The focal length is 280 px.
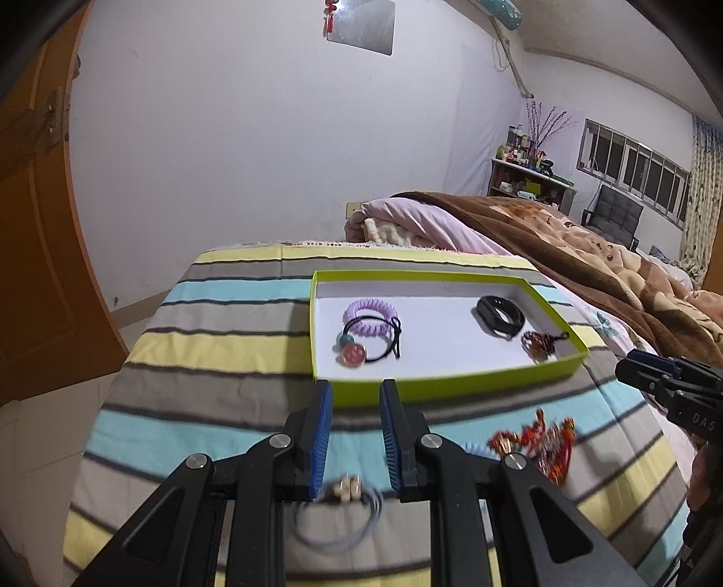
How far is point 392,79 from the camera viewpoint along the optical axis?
1080 millimetres

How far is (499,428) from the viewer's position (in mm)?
189

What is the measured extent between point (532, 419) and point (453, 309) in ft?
0.517

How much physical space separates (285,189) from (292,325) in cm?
110.2

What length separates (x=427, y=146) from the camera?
58.78 inches

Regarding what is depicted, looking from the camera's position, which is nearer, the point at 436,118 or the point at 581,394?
the point at 581,394

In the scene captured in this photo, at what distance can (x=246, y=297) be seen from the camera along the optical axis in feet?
0.985

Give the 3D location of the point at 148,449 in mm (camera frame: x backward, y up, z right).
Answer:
(-141, -97, -153)

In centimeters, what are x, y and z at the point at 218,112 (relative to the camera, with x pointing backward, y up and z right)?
(-77.6, 80.4, -55.3)

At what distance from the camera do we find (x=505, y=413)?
20.0 cm

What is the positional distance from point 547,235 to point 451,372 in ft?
2.892

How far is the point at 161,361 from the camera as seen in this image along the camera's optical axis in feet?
0.679

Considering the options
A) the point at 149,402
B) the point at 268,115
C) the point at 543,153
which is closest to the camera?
the point at 149,402

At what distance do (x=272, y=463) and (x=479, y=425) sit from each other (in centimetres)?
18.0

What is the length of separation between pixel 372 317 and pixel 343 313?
39 millimetres

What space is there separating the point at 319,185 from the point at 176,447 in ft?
4.347

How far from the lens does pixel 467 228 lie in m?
0.593

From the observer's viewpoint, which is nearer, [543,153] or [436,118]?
[436,118]

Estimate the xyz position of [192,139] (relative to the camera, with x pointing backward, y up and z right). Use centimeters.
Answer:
(-77.8, 69.1, -65.1)

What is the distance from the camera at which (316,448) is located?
7.7 cm

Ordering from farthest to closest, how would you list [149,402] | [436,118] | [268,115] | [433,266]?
1. [436,118]
2. [268,115]
3. [433,266]
4. [149,402]

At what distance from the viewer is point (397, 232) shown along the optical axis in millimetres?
668

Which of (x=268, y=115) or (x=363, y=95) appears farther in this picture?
(x=363, y=95)
